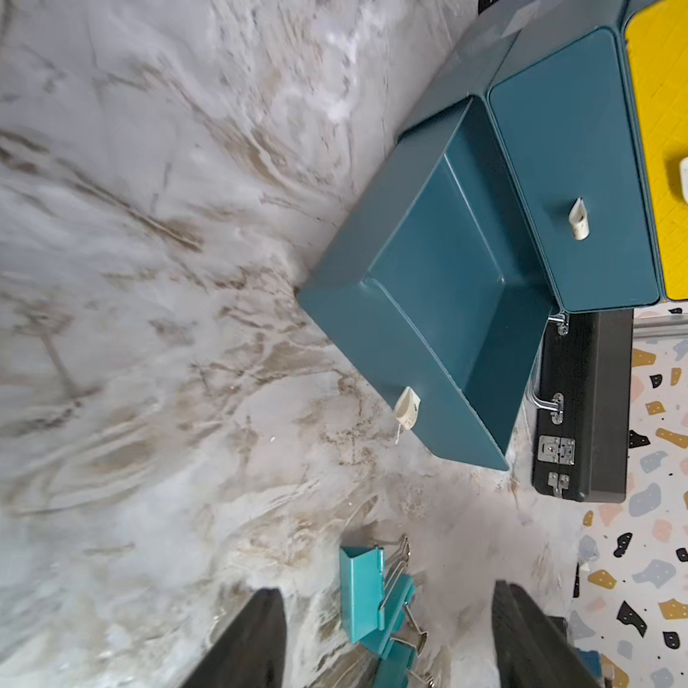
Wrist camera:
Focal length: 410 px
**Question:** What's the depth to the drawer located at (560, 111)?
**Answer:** 23.1 cm

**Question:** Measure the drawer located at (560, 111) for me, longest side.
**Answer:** 17.6 cm

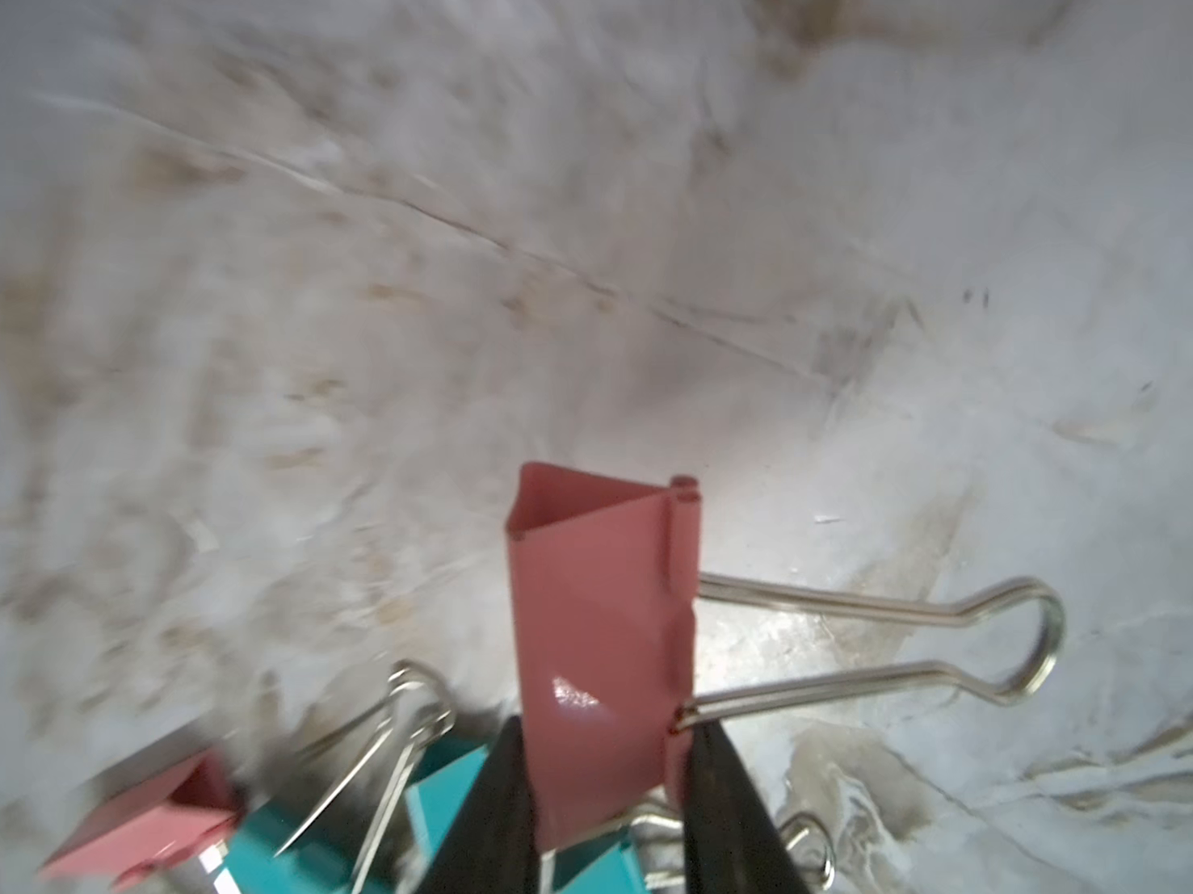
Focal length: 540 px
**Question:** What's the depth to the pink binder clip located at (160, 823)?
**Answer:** 16.2 cm

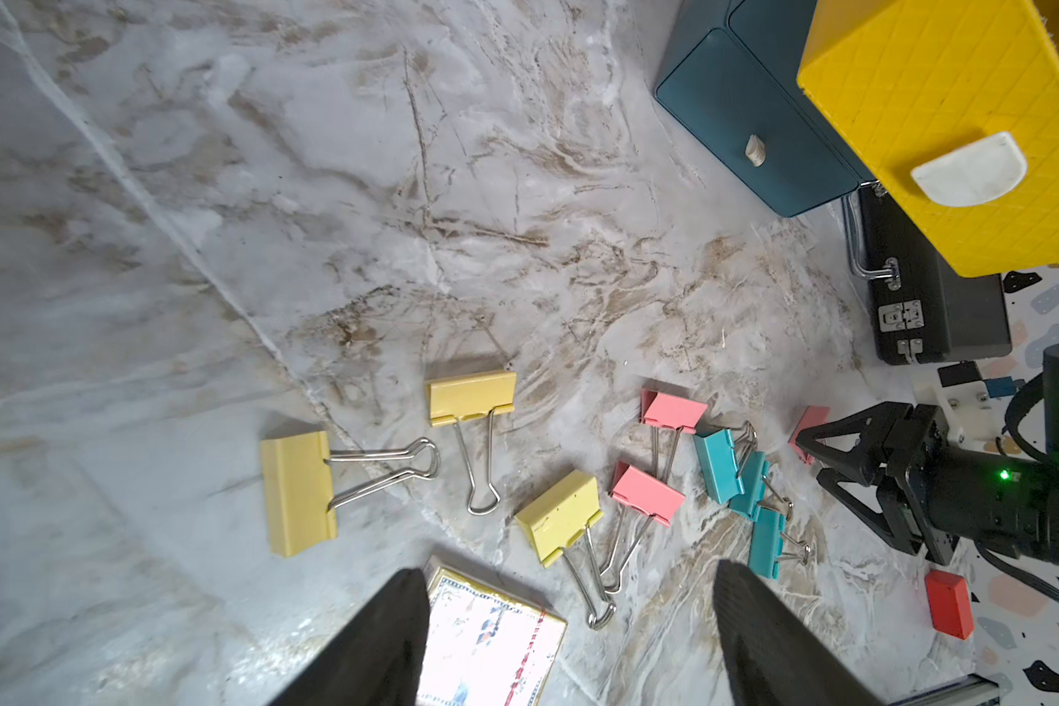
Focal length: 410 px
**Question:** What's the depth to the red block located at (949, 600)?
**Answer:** 47.2 cm

